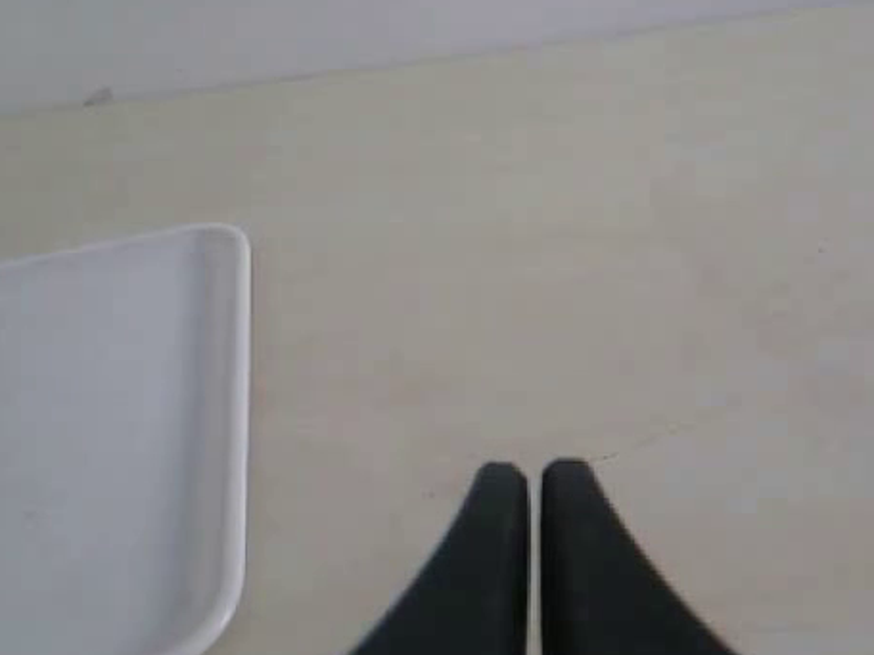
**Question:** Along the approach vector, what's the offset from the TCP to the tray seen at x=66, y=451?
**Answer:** 221 mm

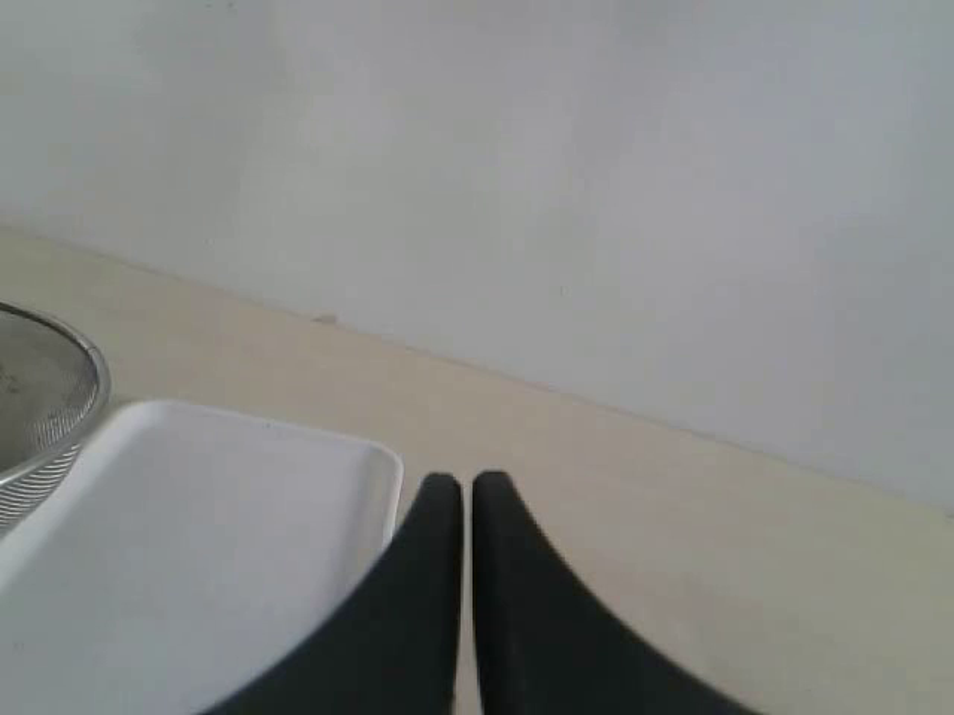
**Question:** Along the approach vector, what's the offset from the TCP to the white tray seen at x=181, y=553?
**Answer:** 233 mm

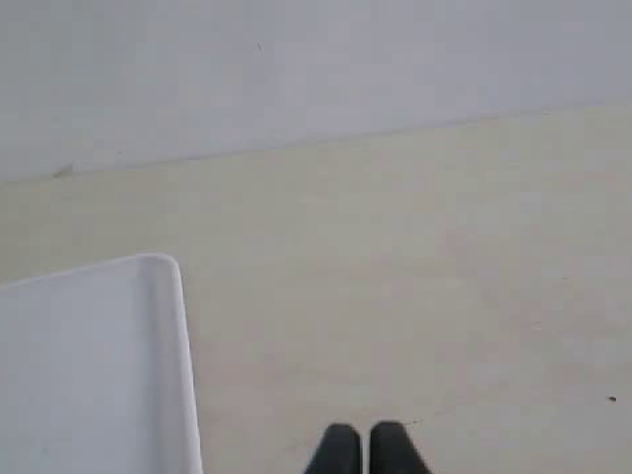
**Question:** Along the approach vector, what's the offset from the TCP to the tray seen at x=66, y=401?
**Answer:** 233 mm

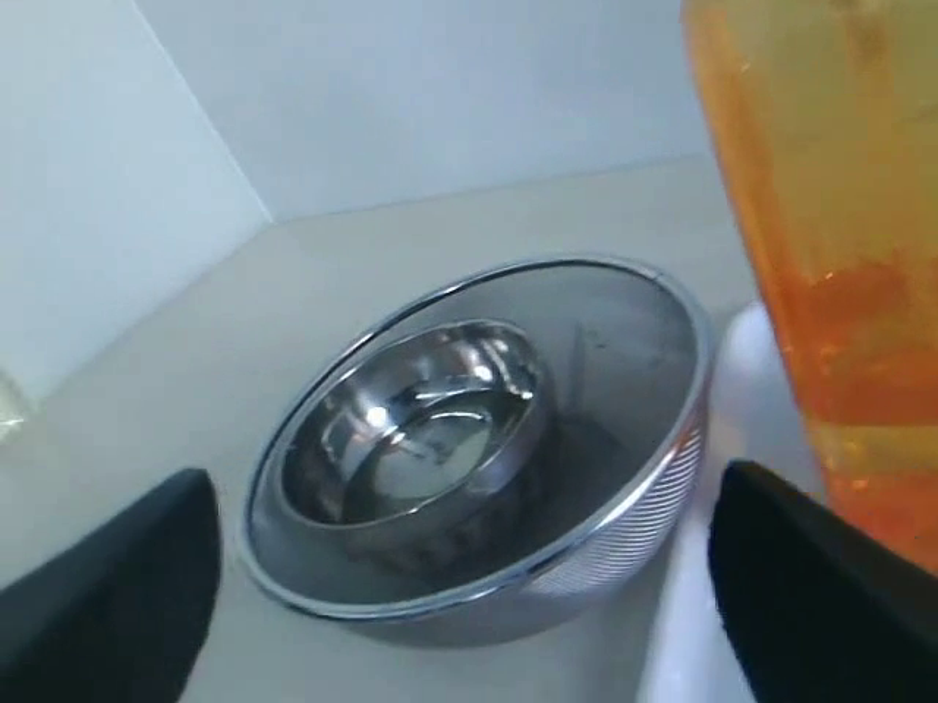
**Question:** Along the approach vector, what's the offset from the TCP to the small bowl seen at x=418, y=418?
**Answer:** 233 mm

